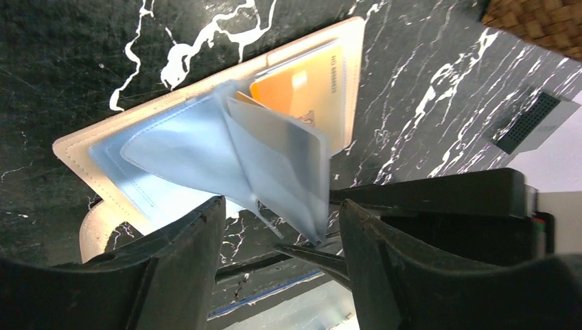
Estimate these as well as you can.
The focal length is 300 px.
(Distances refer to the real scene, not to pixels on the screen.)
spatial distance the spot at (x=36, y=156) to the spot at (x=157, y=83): 0.058m
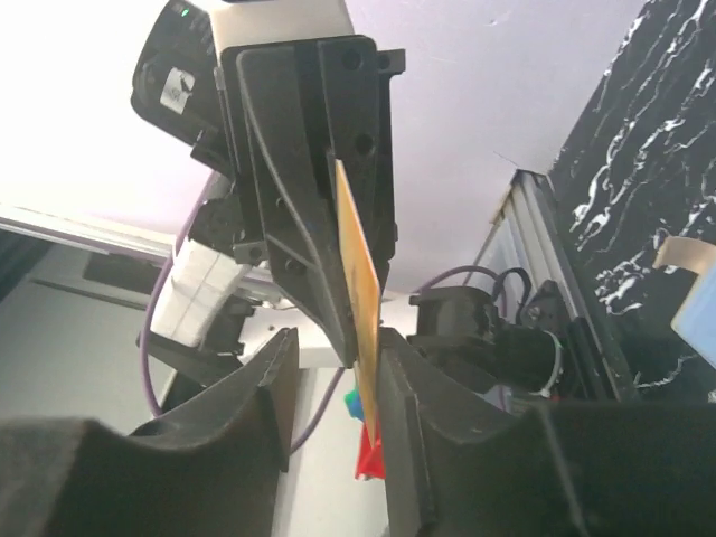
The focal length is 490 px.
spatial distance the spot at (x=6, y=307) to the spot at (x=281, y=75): 2.589m
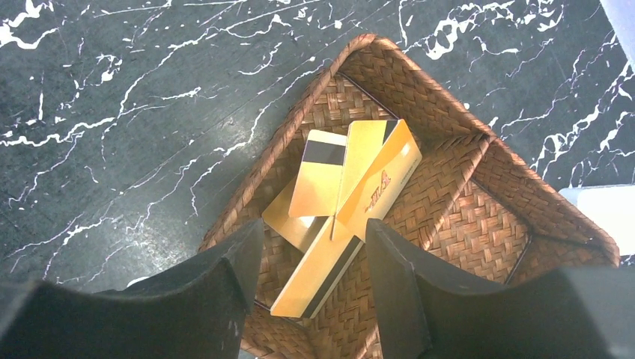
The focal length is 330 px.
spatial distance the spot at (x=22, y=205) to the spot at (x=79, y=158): 0.045m
